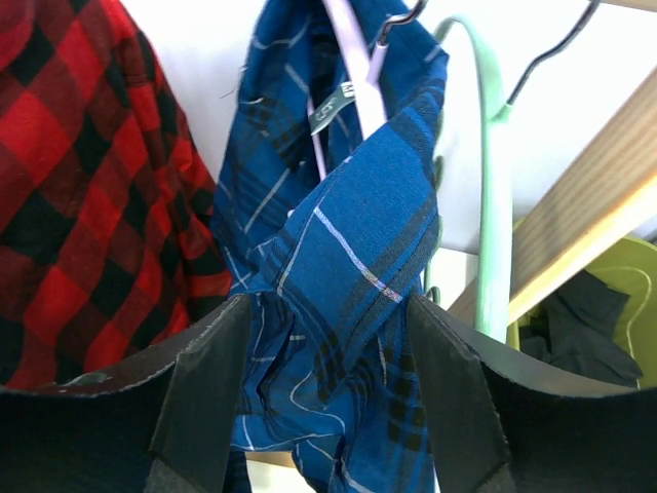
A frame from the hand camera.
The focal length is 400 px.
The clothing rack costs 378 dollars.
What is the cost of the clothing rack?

378 dollars.

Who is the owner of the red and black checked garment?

The photo cannot tell.

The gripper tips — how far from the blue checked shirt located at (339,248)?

Approximately 0.025 m.

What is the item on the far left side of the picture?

A red and black checked garment.

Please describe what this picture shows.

A gripper with two dark fingers is at a blue plaid garment on a hanger, beside a red and black checked garment and an empty pale green hanger, with a yellow-green container holding dark fabric in the background.

